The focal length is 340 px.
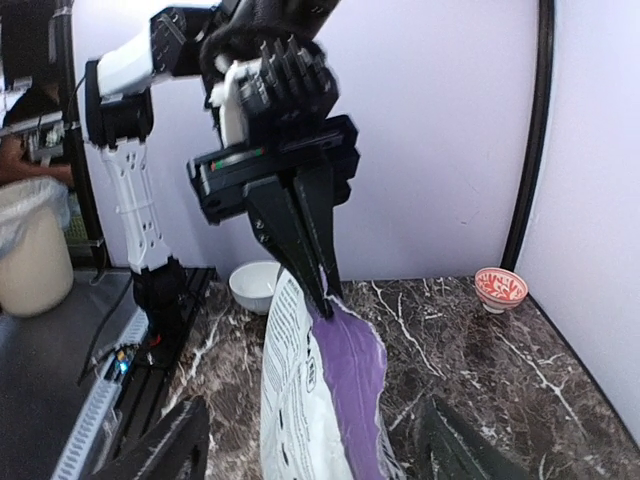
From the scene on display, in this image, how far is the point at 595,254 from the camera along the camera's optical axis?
47.8cm

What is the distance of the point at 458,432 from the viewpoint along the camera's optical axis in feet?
0.237

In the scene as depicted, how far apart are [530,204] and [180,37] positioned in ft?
2.539

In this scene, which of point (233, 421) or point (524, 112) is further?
point (524, 112)

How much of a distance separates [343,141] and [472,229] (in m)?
0.655

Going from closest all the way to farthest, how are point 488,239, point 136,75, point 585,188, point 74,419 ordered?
1. point 136,75
2. point 74,419
3. point 585,188
4. point 488,239

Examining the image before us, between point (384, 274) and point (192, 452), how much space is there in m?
0.735

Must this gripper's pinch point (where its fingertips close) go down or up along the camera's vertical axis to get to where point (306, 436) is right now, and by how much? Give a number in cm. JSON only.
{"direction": "down", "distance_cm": 4.2}

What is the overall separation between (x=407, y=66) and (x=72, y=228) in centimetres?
87.2

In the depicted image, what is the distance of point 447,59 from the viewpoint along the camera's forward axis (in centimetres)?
57.6

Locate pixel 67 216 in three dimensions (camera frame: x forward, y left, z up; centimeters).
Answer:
(63.7, 54.7, 5.5)

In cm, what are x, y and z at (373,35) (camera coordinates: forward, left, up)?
(55.7, -11.8, 38.5)

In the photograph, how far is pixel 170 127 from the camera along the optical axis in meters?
0.640

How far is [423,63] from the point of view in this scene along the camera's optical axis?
58.2 cm

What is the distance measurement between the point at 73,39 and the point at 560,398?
3.746 feet

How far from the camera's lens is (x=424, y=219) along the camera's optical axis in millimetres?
731

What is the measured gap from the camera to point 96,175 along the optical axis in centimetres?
66.0

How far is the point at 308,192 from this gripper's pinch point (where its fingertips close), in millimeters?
113

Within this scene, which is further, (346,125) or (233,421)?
(233,421)

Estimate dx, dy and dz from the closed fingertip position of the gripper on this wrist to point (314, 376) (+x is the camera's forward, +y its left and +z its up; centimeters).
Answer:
(7.4, -0.2, -1.8)

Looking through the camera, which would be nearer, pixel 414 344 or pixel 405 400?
pixel 405 400

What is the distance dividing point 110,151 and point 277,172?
36.0 centimetres

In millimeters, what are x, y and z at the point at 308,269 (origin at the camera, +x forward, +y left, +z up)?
(175, 1, -15)

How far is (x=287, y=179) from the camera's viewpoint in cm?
18.3

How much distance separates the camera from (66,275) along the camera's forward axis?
0.641 m

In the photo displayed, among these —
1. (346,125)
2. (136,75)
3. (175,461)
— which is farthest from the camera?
(136,75)

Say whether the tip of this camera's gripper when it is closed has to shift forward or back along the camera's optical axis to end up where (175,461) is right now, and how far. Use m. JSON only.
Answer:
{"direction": "back", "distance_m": 0.017}
